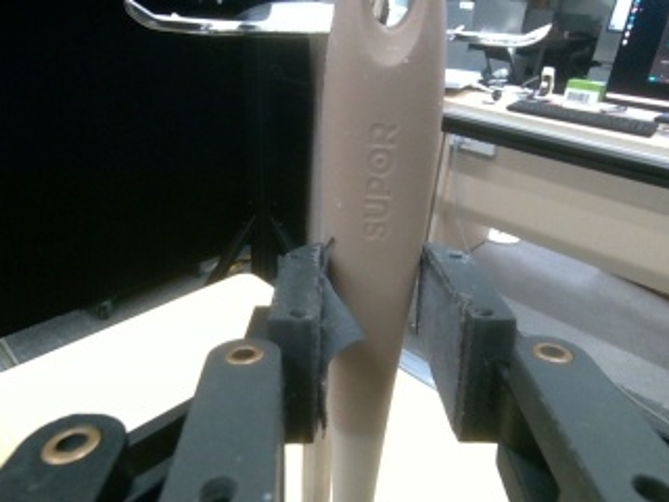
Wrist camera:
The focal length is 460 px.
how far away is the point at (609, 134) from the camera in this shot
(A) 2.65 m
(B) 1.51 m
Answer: B
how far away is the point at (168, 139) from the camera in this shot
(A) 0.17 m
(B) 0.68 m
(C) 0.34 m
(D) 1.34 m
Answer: D
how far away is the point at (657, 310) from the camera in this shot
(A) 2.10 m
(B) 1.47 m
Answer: A
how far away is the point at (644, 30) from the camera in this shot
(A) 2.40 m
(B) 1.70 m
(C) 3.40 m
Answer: B
